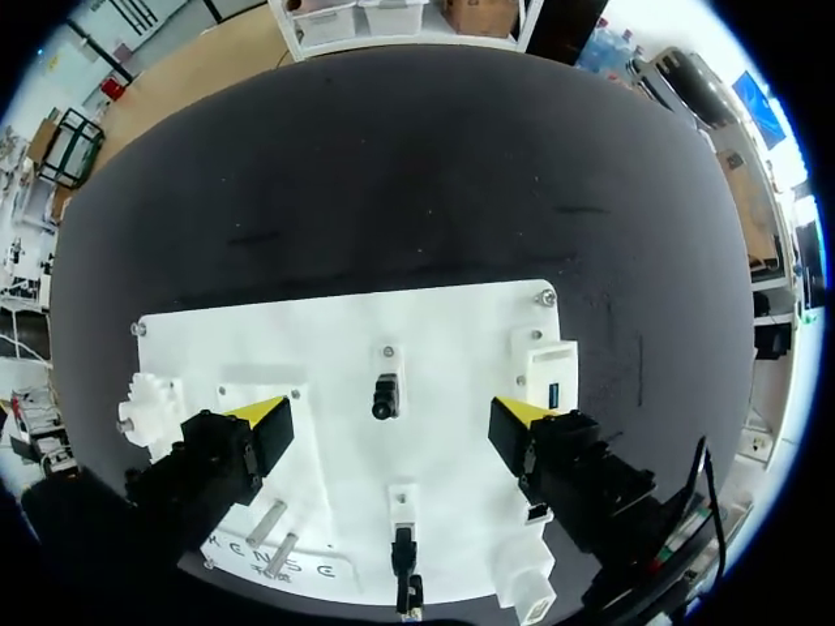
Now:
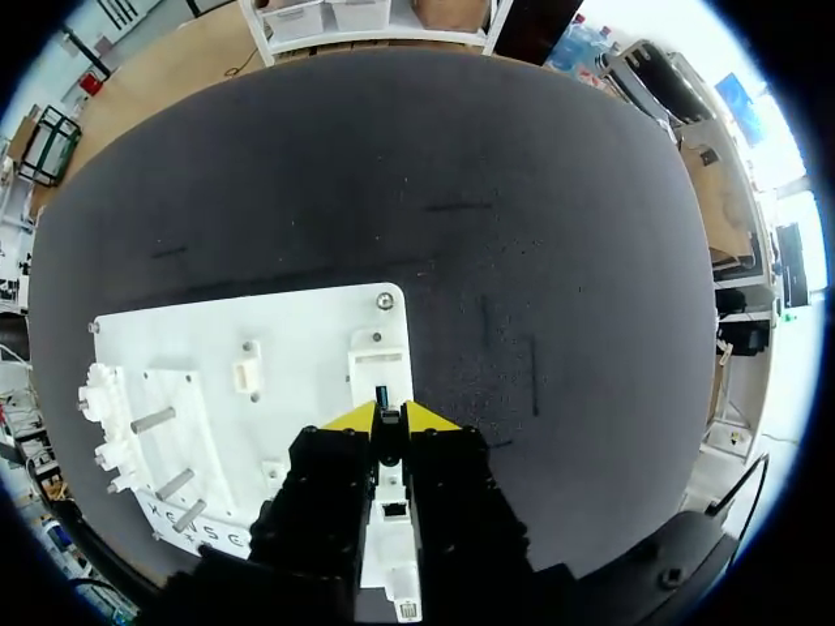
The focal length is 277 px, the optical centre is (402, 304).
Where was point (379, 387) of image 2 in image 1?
[551, 385]
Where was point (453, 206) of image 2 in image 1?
[578, 209]
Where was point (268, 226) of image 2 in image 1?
[399, 213]
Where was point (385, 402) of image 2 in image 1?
[556, 400]
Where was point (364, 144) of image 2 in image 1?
[491, 139]
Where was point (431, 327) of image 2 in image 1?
[571, 325]
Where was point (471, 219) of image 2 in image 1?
[593, 222]
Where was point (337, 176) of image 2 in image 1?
[471, 168]
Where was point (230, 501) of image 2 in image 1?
[333, 532]
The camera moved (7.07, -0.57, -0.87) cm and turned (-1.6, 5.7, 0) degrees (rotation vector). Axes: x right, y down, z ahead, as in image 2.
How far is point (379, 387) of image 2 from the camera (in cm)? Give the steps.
Same point in image 1: (551, 385)
Lens distortion: too large to triangulate
Depth by eye ≈ 13.1 cm
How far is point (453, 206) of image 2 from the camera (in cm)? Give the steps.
Same point in image 1: (578, 209)
Lens distortion: too large to triangulate
Depth by eye ≈ 16.9 cm
